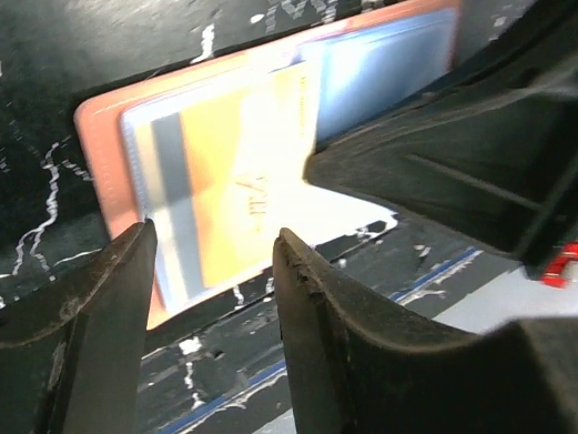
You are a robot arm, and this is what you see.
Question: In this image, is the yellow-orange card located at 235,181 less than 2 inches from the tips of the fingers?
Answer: yes

